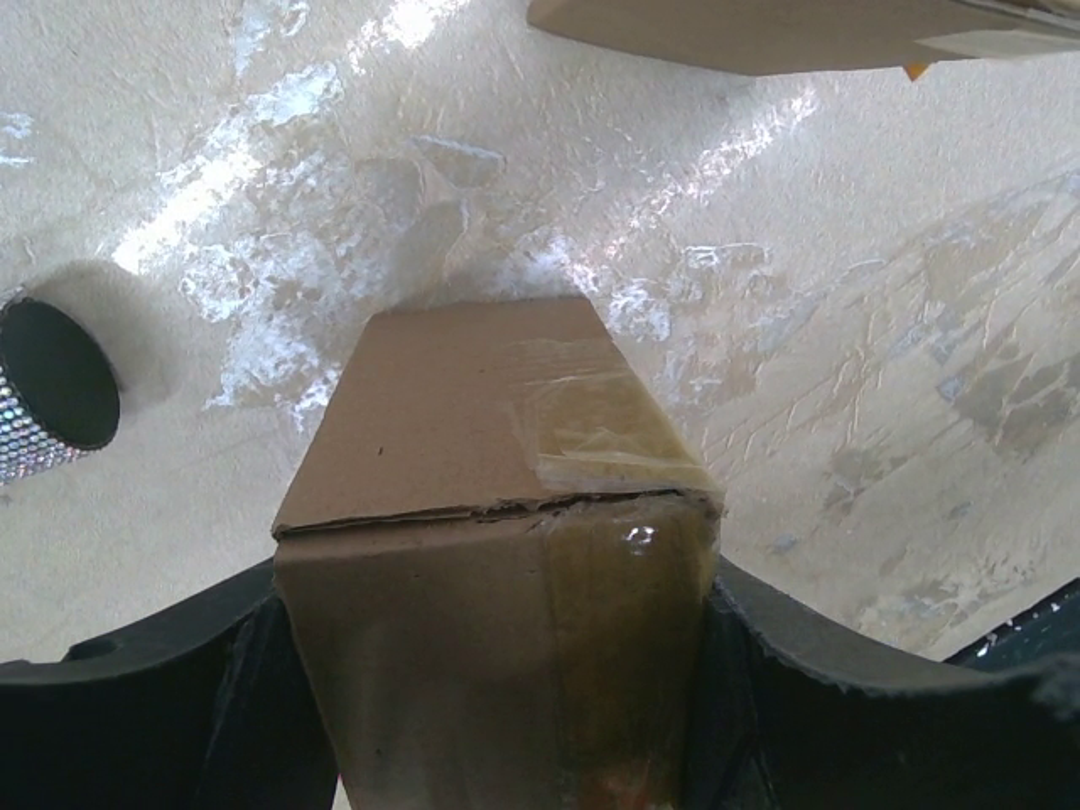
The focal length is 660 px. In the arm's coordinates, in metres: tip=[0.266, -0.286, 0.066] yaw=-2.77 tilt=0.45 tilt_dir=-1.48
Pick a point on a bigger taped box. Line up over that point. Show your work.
Bigger taped box: pixel (496, 530)
Where the gripper would land: (514, 518)
Offset right in the picture ≈ -0.007 m
Offset up in the picture ≈ 0.033 m
Picture right, in the arm's axes = (cos(yaw), sin(yaw)) = (cos(-2.77), sin(-2.77)) = (-0.932, -0.363)
Picture up, in the arm's axes = (-sin(yaw), cos(yaw)) = (0.363, -0.932)
Move = offset right × picture right + offset up × picture up = -0.007 × (-0.932, -0.363) + 0.033 × (0.363, -0.932) = (0.019, -0.028) m
Goal = tip + move = (0.266, -0.286) + (0.019, -0.028) = (0.285, -0.314) m
Distance to move = √(0.019² + (-0.028)²) = 0.034 m
Lined up to begin with (within 0.02 m)? 0.034 ≥ 0.02, so no
